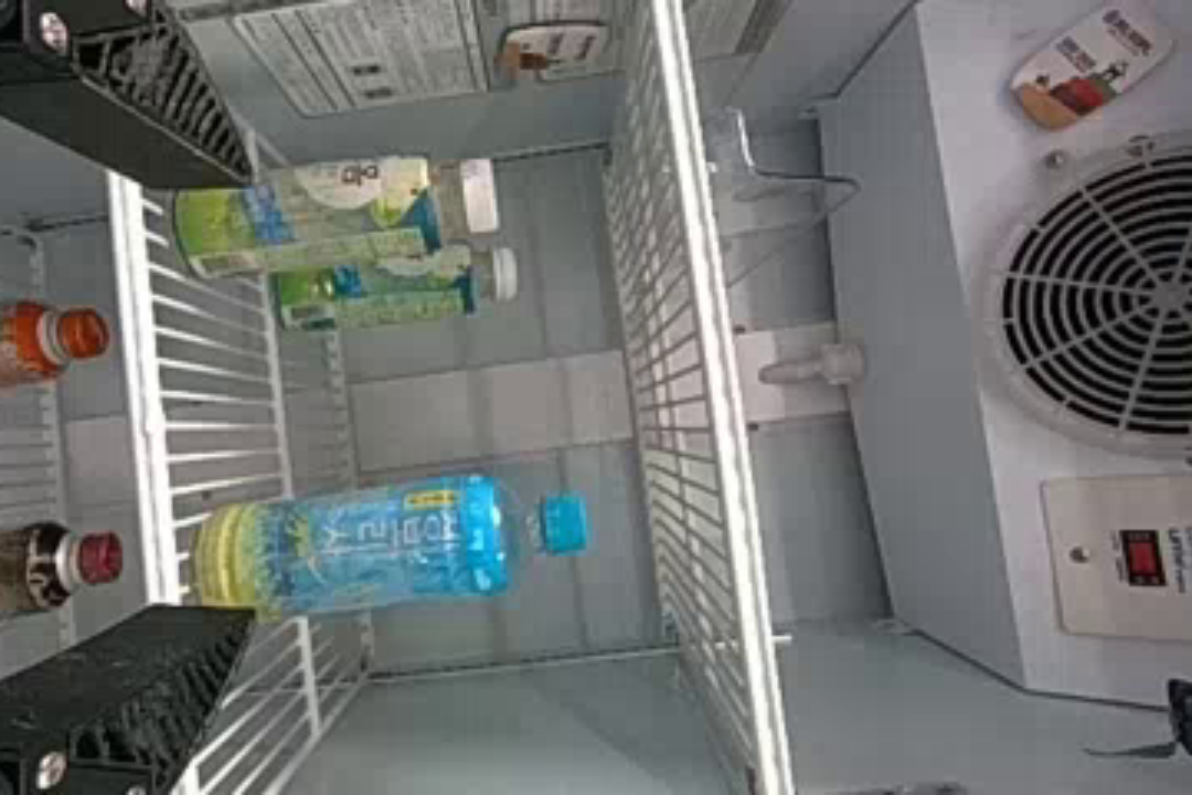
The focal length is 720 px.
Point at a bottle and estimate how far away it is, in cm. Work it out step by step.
Location: (24, 339)
Endpoints: (6, 302), (17, 384)
Apparent size = √((17 − 6)² + (384 − 302)²) = 83 px
Actual size ≈ 6.3 cm
Distance from the camera = focal length × actual size / apparent size = 720 × 6.3 / 83 = 54.7 cm
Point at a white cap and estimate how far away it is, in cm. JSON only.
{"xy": [504, 256], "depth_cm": 53.4}
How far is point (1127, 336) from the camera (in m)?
0.413
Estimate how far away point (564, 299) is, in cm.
69.4
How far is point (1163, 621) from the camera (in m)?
0.421
